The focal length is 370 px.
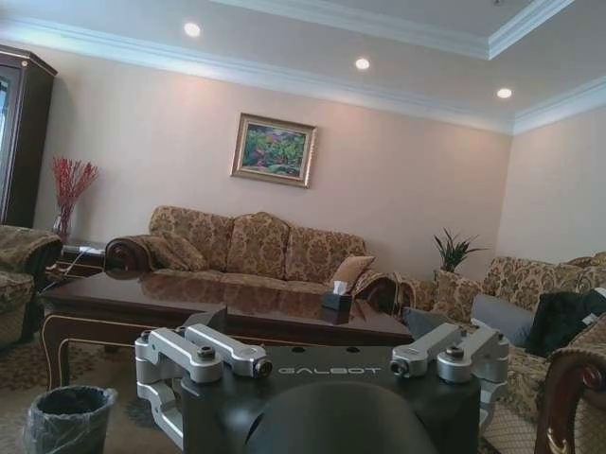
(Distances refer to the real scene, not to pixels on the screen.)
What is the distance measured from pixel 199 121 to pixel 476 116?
9.588ft

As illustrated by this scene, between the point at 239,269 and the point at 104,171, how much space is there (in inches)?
63.34

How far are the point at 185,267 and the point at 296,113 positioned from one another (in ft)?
6.267

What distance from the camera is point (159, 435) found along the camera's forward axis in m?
1.482

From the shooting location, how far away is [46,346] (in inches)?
60.41

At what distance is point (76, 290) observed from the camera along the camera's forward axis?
1588 mm

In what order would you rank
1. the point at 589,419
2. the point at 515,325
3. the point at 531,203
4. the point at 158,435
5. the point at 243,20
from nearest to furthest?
the point at 589,419
the point at 158,435
the point at 515,325
the point at 243,20
the point at 531,203

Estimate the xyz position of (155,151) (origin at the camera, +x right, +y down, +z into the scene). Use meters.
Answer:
(-1.373, -0.748, 3.566)

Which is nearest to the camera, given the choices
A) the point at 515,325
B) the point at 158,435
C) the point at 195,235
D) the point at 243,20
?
the point at 158,435

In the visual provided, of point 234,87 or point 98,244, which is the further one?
point 234,87

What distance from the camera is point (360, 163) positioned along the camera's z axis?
380.9 centimetres

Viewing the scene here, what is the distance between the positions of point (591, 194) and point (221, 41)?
3397 mm

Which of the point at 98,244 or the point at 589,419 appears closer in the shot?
the point at 589,419

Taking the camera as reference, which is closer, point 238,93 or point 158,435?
point 158,435

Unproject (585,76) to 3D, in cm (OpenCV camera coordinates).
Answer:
(235.7, -125.4, 299.9)

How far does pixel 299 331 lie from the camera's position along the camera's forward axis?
1.647m

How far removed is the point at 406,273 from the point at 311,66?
2.251 metres

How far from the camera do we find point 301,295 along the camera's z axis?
2304 millimetres

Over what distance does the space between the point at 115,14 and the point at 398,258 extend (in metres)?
3.436

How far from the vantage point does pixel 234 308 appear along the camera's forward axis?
1698mm

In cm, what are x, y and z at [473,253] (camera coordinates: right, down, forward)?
(189.5, 26.9, 396.1)

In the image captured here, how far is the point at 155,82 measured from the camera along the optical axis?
11.654 feet

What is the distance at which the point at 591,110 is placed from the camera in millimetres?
3101
